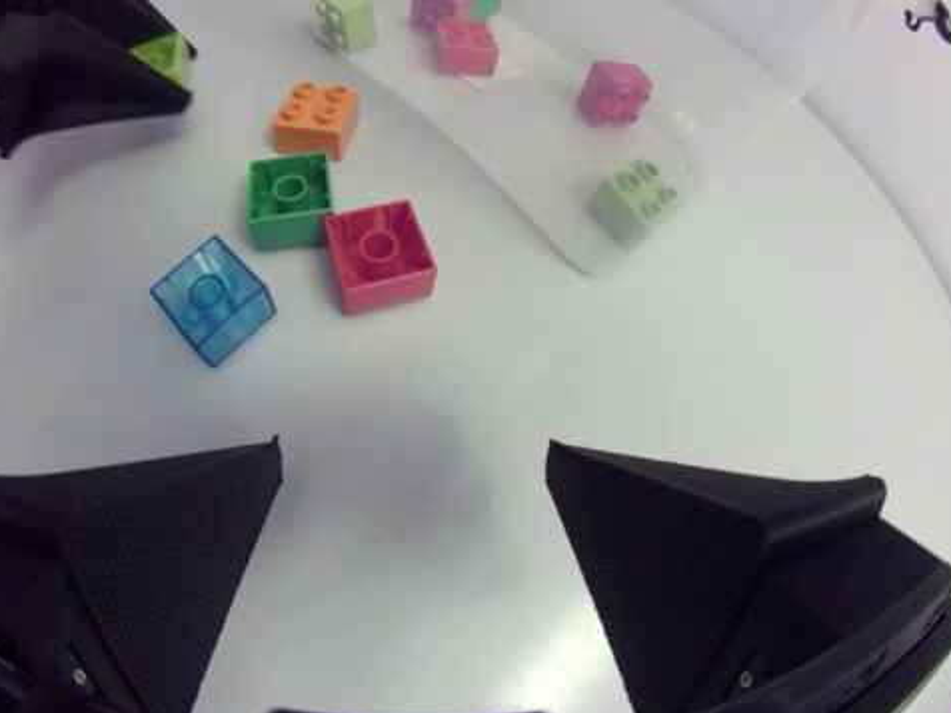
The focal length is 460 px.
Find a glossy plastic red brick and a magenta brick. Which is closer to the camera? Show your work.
Glossy plastic red brick: at (382, 260), depth ≈ 14.9 cm
Magenta brick: at (618, 86), depth ≈ 19.5 cm
Compare the depths: 14.9 < 19.5
Closer: glossy plastic red brick
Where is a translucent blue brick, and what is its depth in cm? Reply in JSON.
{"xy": [212, 298], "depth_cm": 14.0}
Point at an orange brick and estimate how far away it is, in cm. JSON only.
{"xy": [314, 122], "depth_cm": 17.7}
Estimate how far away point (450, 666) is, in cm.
12.0
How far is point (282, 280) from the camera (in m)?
0.167
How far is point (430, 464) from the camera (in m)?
0.146
